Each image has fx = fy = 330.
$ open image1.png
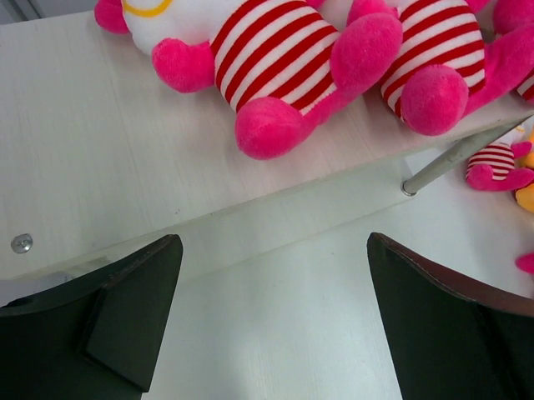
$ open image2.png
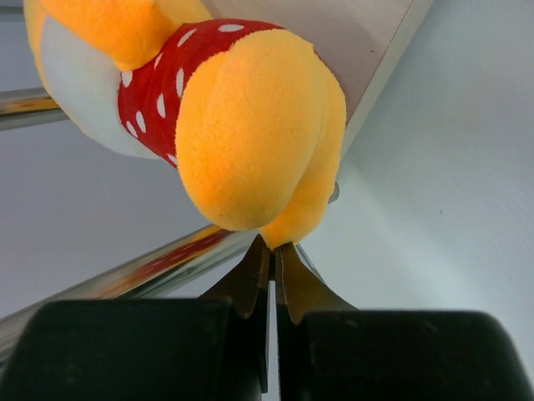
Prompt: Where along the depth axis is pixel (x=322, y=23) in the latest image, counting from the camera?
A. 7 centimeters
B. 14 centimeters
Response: B. 14 centimeters

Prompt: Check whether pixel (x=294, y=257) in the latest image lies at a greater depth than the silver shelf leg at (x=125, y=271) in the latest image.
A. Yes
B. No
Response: B. No

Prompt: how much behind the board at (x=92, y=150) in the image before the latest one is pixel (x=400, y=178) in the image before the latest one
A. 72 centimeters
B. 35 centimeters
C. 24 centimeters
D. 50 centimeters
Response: B. 35 centimeters

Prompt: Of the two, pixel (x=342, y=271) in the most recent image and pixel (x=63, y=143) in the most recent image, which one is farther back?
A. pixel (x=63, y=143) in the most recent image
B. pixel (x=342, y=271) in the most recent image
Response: A. pixel (x=63, y=143) in the most recent image

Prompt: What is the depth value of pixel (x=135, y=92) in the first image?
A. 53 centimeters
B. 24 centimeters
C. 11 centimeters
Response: B. 24 centimeters

